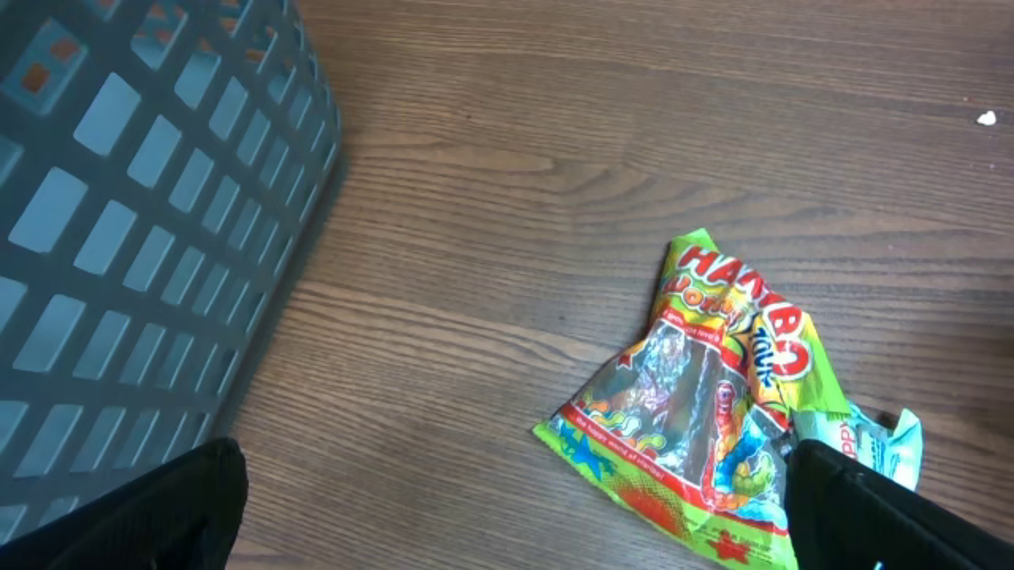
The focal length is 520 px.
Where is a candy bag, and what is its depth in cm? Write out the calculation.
Position in the image: (670, 428)
Edges: (648, 519), (802, 312)
Size in the image = √((802 − 648)² + (519 − 312)²) = 258 px
Real size ≈ 13.5 cm
Depth = focal length × real size / size in the image = 520 × 13.5 / 258 = 27.2 cm
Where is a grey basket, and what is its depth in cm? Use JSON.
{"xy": [170, 124], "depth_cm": 19.6}
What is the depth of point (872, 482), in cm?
6.9
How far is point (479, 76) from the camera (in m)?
0.390
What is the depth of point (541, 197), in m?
0.354
